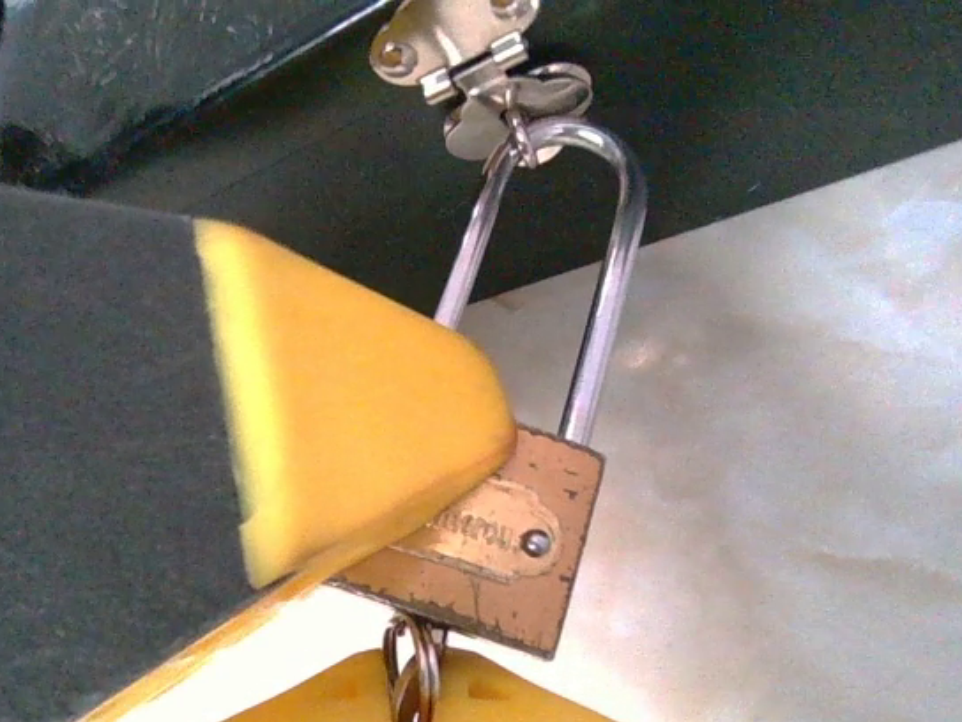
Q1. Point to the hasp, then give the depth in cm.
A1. <457, 46>, 9.1 cm

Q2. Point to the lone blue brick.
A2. No lone blue brick in view, so I can't say.

